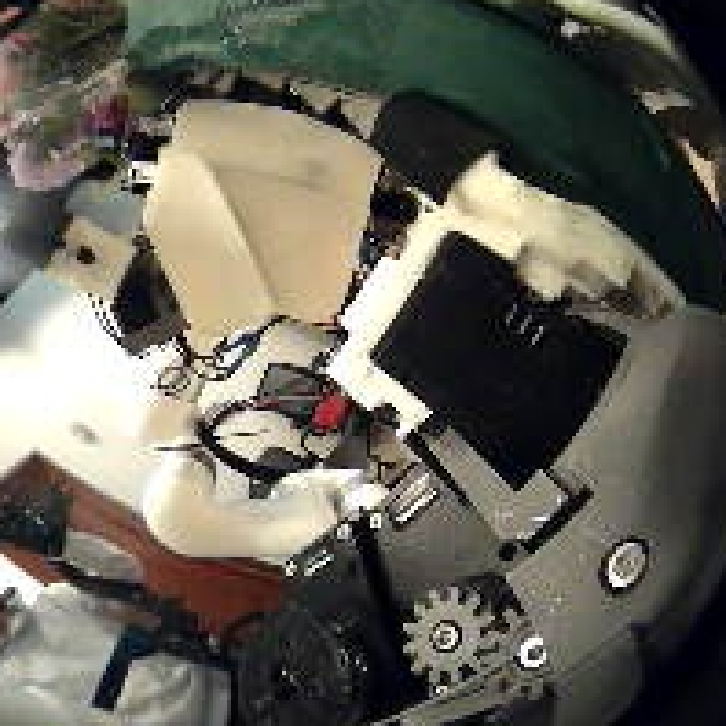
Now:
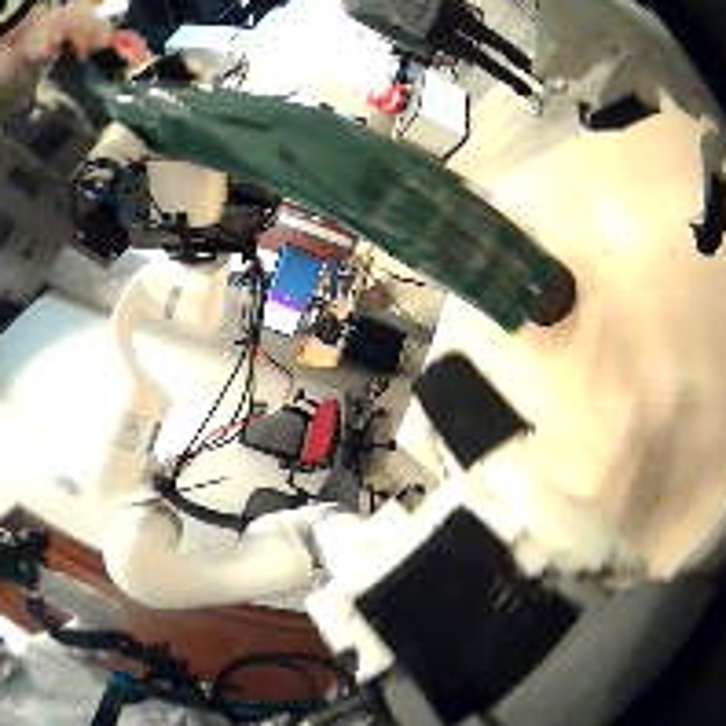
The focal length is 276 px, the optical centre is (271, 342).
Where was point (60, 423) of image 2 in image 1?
[80, 371]
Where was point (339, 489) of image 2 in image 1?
[348, 455]
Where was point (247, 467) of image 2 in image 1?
[260, 425]
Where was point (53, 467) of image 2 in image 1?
[73, 413]
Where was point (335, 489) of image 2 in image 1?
[344, 455]
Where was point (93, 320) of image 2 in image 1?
hidden
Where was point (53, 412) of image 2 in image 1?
[73, 360]
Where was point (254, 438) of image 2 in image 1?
[270, 397]
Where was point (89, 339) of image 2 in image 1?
hidden
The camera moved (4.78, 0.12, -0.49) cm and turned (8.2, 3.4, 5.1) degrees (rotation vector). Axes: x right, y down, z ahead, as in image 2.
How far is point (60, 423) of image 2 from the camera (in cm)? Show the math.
Match in image 1: (80, 371)
Lens distortion: too large to triangulate
Depth ≈ 166.8 cm
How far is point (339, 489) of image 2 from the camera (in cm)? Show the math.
Match in image 1: (348, 455)
Lens distortion: too large to triangulate
Depth ≈ 136.2 cm
